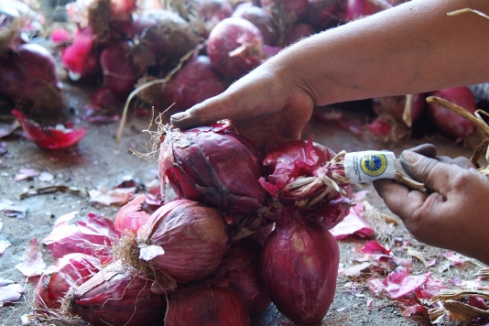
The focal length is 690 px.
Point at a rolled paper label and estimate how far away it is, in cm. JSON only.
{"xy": [369, 166], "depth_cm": 54.8}
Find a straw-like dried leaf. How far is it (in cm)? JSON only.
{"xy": [464, 294], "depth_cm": 63.7}
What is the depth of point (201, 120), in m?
0.63
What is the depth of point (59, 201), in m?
0.86
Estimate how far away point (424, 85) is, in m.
0.67
